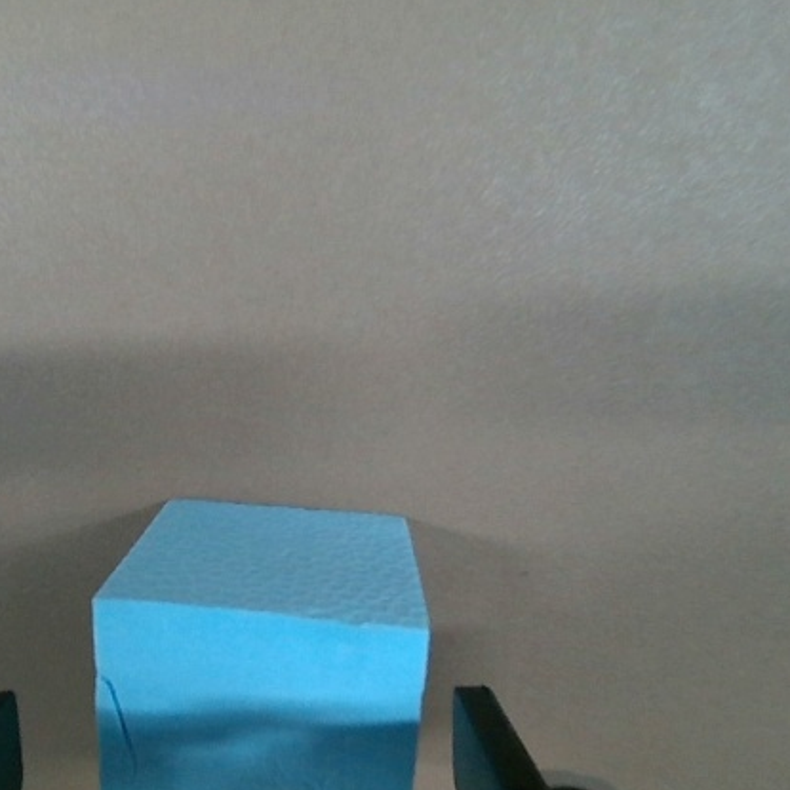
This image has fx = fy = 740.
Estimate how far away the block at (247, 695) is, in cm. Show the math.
Real size: about 5.7 cm
Edge pixels: (96, 695), (421, 695)
Apparent size = 421 - 96 = 325 px
Distance from the camera = focal length * real size / apparent size = 740 * 5.7 / 325 = 13.0 cm
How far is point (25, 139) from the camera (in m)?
0.166
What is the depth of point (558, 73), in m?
0.156
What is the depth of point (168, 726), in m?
0.130
